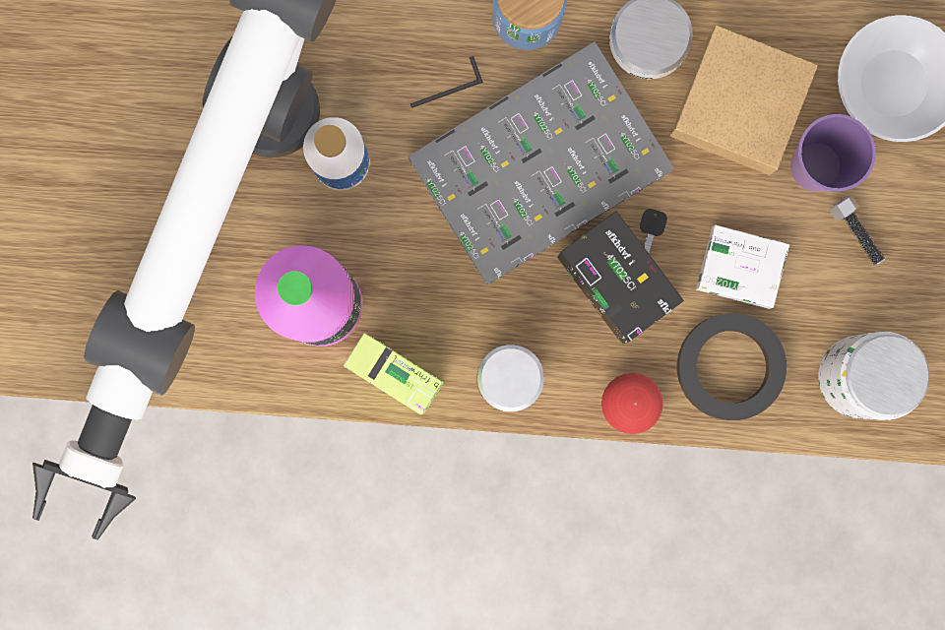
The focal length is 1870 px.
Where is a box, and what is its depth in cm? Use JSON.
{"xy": [743, 100], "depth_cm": 192.3}
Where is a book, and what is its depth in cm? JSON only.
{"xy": [540, 162], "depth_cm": 194.9}
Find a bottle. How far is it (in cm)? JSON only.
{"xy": [308, 296], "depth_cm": 165.6}
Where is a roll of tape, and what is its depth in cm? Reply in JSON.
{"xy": [770, 355], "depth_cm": 194.3}
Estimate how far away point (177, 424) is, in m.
2.867
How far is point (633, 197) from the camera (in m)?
1.973
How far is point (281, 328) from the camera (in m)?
1.722
